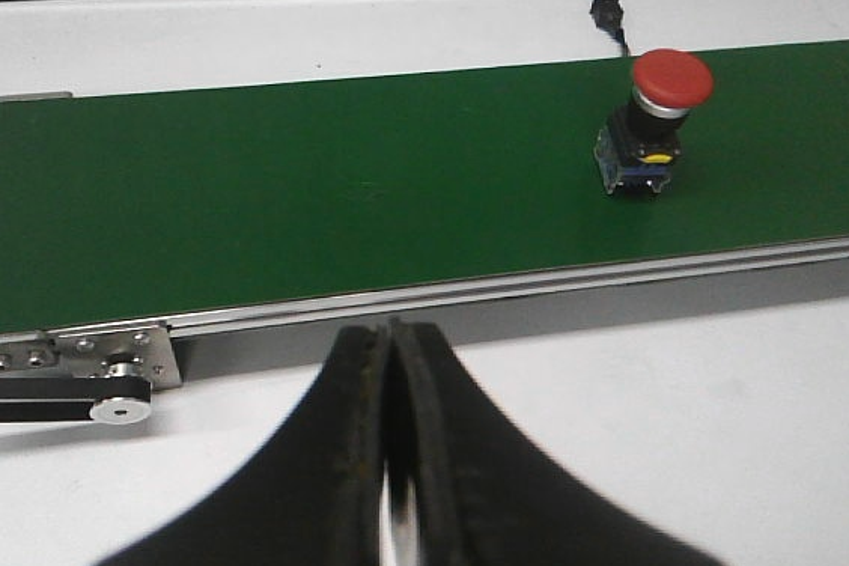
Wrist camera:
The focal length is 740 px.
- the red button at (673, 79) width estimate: 3.4 centimeters
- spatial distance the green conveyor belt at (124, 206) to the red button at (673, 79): 27.4 centimeters
